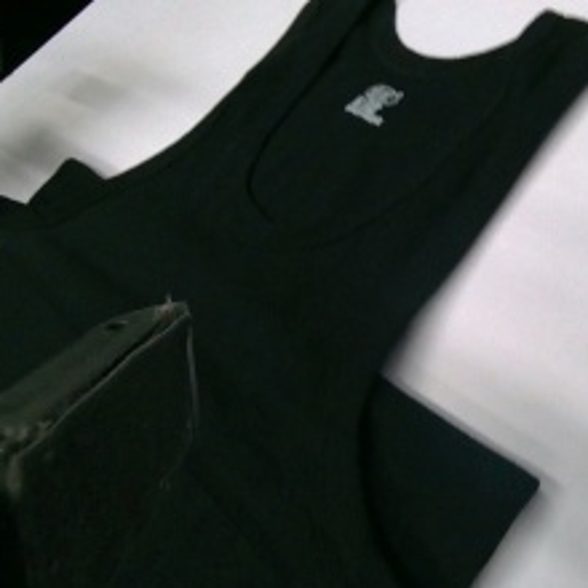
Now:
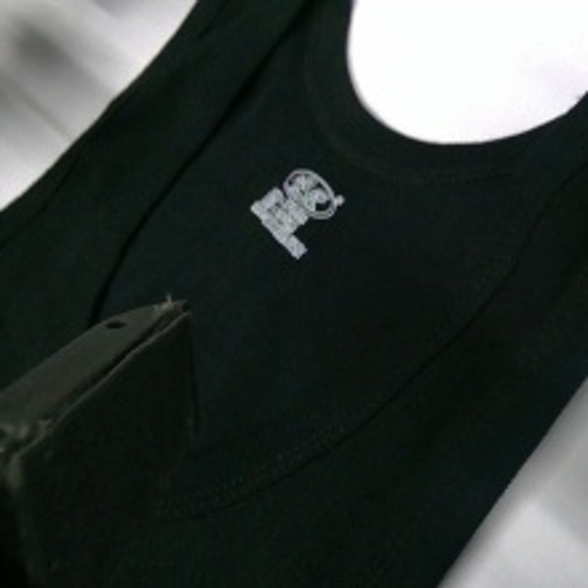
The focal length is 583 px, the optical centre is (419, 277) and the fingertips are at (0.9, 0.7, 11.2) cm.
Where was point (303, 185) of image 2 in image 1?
[377, 91]
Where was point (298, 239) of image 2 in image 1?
[377, 116]
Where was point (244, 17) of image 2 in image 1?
[328, 20]
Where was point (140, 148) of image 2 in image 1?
[268, 94]
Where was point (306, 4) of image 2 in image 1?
[366, 8]
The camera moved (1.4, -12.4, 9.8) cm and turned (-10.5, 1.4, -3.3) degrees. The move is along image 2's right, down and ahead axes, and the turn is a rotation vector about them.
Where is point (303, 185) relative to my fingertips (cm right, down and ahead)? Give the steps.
Match in image 1: (377, 91)
Lens distortion: small
Corrected for the turn = (377, 91) rotated by (10.5, -1.4, 3.3) degrees = (374, -39)
Parallax in y = -39 - 185 = -224 px
Pixels from centre = -39 - 277 = -316 px
Depth = (focal length × move down - pixels from centre × move ahead) / parallax = (583 × (-12.4) - (-316) × 9.8) / (-224) = (-7229.2 - (-3096.8)) / (-224) = -4132.4 / (-224) = 18.4 cm
Right of the camera = (x - centre x) × depth / focal length = (303 - 419) × 18.4 / 583 = -3.7 cm
Down from the camera = (y - centre y) × depth / focal length = (185 - 277) × 18.4 / 583 = -2.9 cm
From the fingertips = (right, down, depth) - fingertips = (-3.7, -2.9, 18.4) - (0.9, 0.7, 11.2) = (-4.6, -3.6, 7.2) cm
Would closing now pinch that exact spot? no
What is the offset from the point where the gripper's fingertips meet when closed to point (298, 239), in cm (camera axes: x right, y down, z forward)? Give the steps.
Match in image 1: (377, 116)
Lens distortion: small
Corrected for the turn = (377, 116) rotated by (10.5, -1.4, 3.3) degrees = (372, -10)
Parallax in y = -10 - 239 = -249 px
Pixels from centre = -10 - 277 = -287 px
Depth = (focal length × move down - pixels from centre × move ahead) / parallax = (583 × (-12.4) - (-287) × 9.8) / (-249) = (-7229.2 - (-2812.6)) / (-249) = -4416.6 / (-249) = 17.7 cm
Right of the camera = (x - centre x) × depth / focal length = (298 - 419) × 17.7 / 583 = -3.7 cm
Down from the camera = (y - centre y) × depth / focal length = (239 - 277) × 17.7 / 583 = -1.2 cm
From the fingertips = (right, down, depth) - fingertips = (-3.7, -1.2, 17.7) - (0.9, 0.7, 11.2) = (-4.6, -1.9, 6.5) cm
Would closing now pinch that exact spot? no
